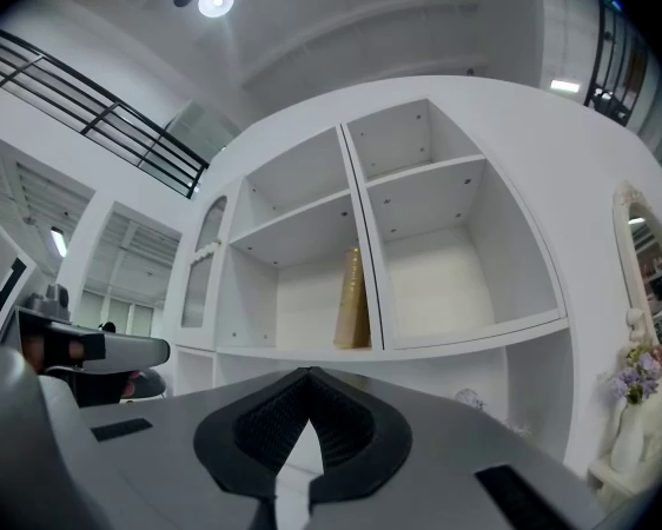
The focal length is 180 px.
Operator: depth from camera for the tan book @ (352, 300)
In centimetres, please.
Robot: 36.6
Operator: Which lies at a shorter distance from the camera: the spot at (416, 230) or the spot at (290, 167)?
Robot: spot at (416, 230)
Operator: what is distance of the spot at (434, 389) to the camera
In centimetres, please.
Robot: 34.9
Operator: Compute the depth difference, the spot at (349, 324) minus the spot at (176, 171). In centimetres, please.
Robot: -135.1
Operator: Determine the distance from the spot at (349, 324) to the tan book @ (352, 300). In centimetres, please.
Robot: 4.9
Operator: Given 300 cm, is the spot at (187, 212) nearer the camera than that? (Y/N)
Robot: Y
